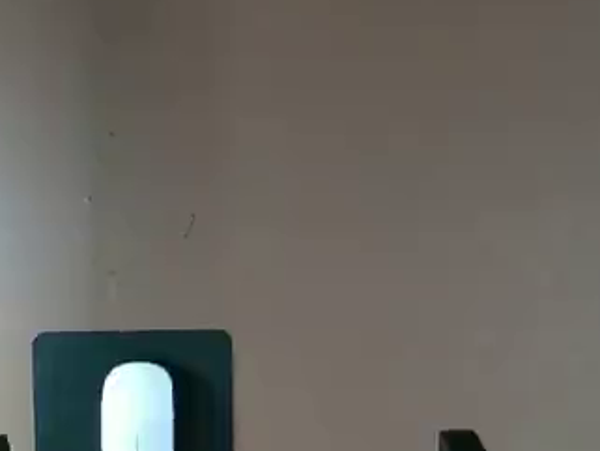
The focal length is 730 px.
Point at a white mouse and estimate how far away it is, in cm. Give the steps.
Pixel: (139, 386)
Edge pixels: (101, 429), (172, 429)
Size in the image = 172 − 101 = 71 px
Real size ≈ 5.6 cm
Distance = focal length × real size ÷ size in the image = 730 × 5.6 ÷ 71 = 57.6 cm
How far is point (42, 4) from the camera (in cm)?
58.0
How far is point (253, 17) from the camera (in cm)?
58.3
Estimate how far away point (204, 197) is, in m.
0.588
